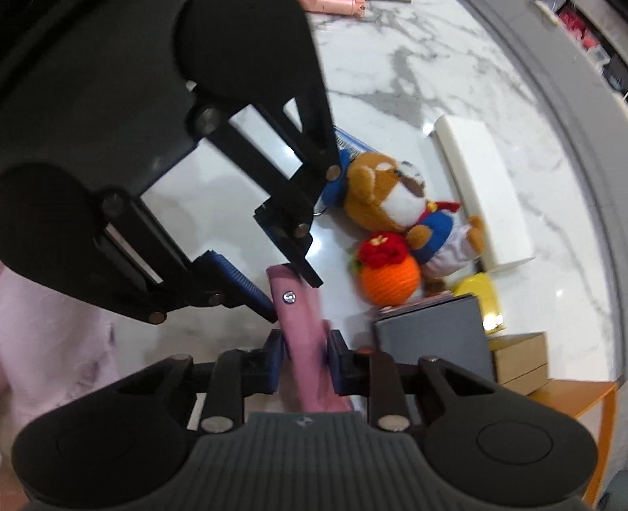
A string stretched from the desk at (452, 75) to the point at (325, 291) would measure 327 mm.
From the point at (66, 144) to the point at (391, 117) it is 282 mm.
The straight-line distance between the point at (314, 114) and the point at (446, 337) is 141 mm.
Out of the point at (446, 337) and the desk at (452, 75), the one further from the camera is the desk at (452, 75).
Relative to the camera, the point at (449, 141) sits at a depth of 250 mm.
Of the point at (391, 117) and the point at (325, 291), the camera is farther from the point at (391, 117).
